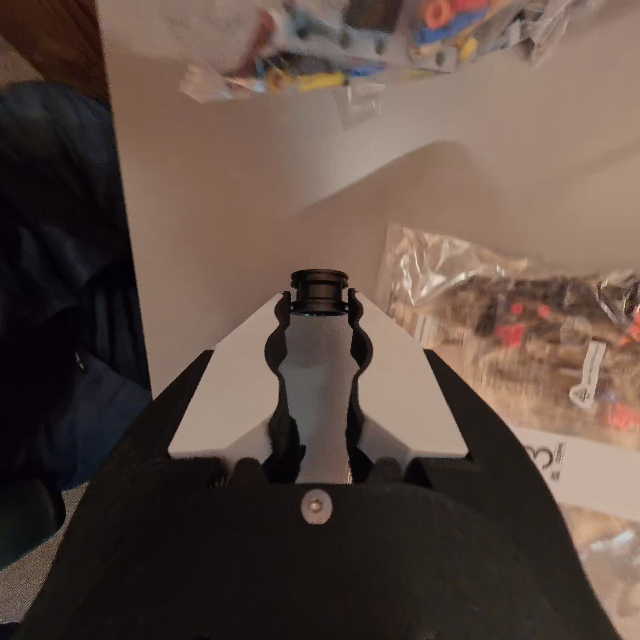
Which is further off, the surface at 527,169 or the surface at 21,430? The surface at 21,430
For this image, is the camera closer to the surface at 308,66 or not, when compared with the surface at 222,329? Yep
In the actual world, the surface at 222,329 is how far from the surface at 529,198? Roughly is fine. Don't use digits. Twenty-four centimetres
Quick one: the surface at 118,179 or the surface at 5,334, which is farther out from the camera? The surface at 118,179
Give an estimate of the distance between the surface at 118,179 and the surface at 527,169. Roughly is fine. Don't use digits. Forty-two centimetres
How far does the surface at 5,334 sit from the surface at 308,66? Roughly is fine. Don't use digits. Twenty-seven centimetres
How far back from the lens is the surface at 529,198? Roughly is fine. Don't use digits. Nineteen centimetres
